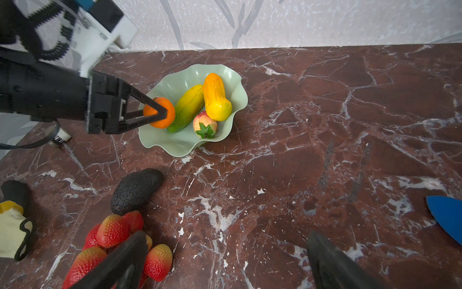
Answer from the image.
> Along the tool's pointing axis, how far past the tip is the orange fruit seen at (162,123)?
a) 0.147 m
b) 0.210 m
b
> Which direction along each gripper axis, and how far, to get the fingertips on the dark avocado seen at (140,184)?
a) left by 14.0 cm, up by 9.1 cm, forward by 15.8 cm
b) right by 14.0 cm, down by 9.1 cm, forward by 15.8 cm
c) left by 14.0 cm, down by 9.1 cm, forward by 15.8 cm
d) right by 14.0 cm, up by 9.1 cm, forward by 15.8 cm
c
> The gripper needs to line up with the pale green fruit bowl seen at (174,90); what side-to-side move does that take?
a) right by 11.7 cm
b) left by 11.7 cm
b
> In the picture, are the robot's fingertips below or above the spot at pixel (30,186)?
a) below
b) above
a
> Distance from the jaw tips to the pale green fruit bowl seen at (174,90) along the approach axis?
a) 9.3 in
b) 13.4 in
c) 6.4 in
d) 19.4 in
b
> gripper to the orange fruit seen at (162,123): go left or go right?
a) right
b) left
b
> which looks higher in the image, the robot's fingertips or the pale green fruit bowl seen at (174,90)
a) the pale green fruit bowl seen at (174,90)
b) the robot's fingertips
a
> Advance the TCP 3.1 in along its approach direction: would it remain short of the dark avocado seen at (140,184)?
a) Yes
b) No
a
